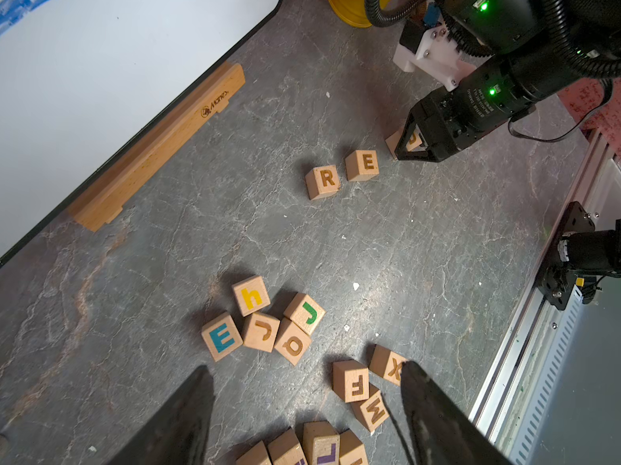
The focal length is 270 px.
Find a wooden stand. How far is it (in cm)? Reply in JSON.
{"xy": [94, 209], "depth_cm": 20.5}
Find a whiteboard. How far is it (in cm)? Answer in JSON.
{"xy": [57, 69], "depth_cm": 16.2}
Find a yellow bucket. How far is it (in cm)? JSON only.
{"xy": [343, 6], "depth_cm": 37.3}
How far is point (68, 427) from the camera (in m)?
0.226
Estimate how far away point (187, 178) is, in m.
0.287
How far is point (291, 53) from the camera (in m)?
0.352
